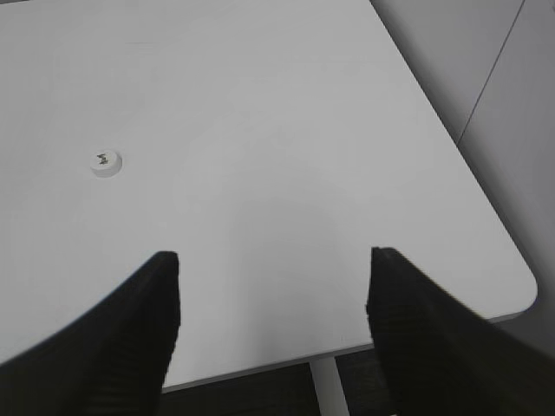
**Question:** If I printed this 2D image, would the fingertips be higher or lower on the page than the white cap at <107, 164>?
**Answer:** lower

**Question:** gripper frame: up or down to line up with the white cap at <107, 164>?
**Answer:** down

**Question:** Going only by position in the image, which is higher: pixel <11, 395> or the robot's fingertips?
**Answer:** the robot's fingertips

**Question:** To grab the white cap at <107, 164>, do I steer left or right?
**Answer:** left

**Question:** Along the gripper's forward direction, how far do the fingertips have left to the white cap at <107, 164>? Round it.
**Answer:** about 12 inches

